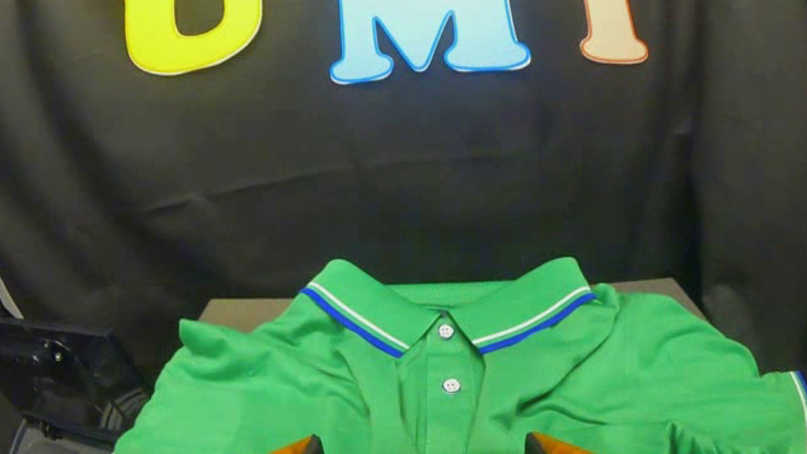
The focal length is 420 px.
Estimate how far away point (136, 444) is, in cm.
17.3
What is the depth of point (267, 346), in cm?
23.7
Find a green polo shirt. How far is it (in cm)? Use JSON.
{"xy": [416, 371], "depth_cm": 22.2}
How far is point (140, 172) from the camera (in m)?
0.634
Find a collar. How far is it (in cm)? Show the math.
Pixel: (501, 312)
Opposite edges: (322, 308), (580, 306)
Apparent size = √((580 − 322)² + (308 − 306)²) = 258 px
Physical size ≈ 16.0 cm
Distance from the camera = focal length × physical size ÷ apparent size = 420 × 16.0 ÷ 258 = 26.0 cm
